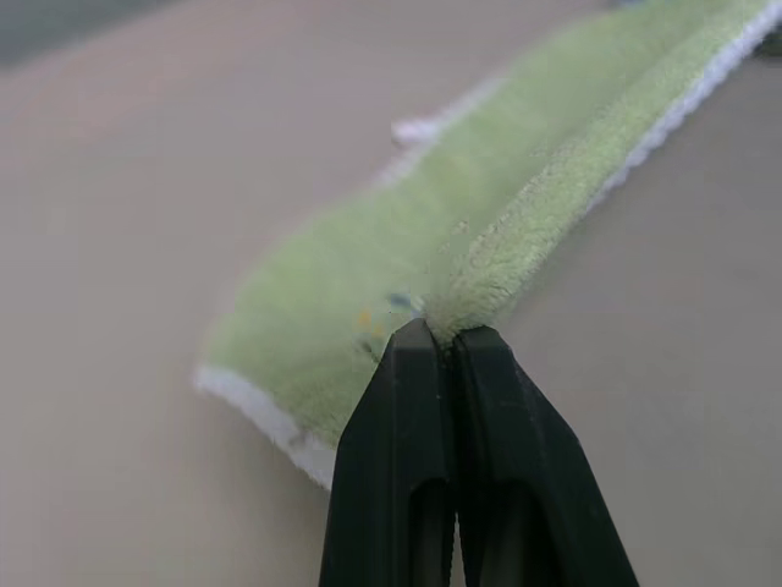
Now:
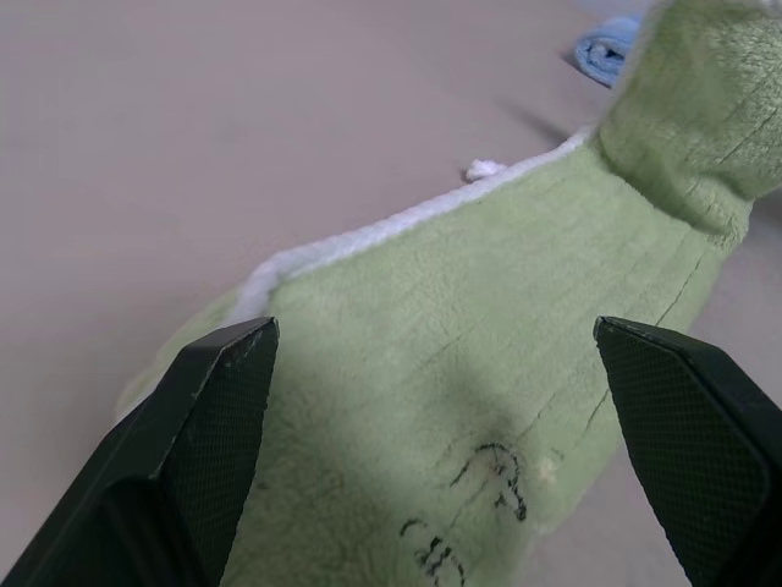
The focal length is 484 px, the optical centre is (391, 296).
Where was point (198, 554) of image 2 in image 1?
on the gripper
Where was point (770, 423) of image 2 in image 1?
on the gripper
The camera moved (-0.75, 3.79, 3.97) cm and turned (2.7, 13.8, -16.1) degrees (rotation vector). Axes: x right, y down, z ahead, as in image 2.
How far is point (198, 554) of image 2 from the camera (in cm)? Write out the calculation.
Match in image 1: it moves with the camera, so can't triangulate
Estimated depth ≈ 6.3 cm
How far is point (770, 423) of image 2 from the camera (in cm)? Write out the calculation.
Match in image 1: it moves with the camera, so can't triangulate
Estimated depth ≈ 6.2 cm
